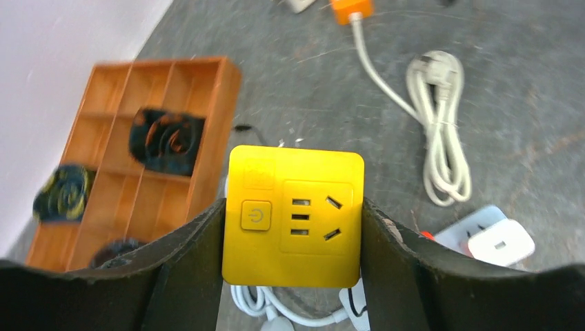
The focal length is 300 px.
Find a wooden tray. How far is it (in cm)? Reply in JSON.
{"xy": [143, 203], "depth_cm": 40.0}
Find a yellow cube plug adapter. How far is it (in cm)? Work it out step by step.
Location: (295, 187)
Endpoints: (289, 286), (297, 149)
Size in pixels = √((297 − 289)² + (286 − 149)²) = 137 px
Physical size ≈ 5.6 cm
Depth = focal length × physical size / size in pixels = 300 × 5.6 / 137 = 12.3 cm
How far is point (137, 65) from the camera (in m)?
0.457
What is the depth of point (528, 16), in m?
0.332
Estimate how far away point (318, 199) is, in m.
0.123
